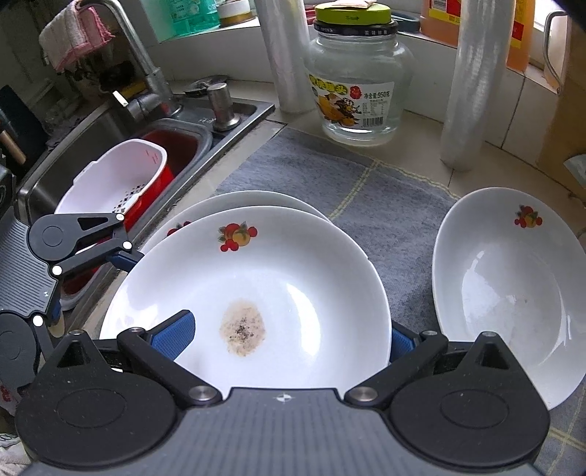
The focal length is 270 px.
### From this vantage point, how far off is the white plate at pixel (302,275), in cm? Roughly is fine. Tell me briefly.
About 16 centimeters.

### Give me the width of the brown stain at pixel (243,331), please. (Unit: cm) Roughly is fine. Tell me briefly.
The brown stain at pixel (243,331): about 3 centimeters.

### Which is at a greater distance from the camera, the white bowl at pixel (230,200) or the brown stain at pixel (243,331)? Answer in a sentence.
The white bowl is the farther one.

